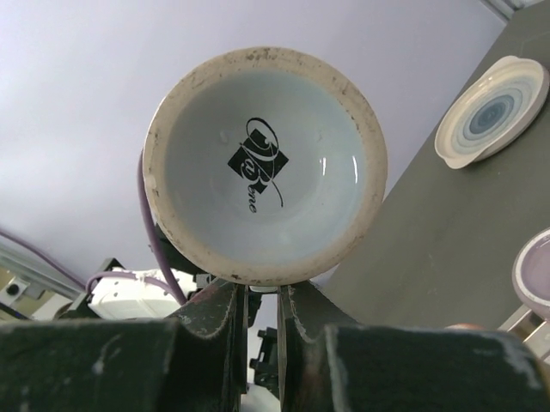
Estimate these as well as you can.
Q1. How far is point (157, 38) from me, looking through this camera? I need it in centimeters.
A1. Close to 65.2 cm.

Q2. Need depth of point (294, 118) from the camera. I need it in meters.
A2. Its depth is about 0.094 m.

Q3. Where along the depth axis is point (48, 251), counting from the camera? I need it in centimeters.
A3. It's about 75.3 cm away.

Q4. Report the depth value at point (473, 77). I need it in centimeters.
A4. Looks like 68.1 cm.

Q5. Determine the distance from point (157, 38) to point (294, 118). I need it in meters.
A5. 0.679 m or so.

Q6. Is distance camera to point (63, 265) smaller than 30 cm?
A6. no

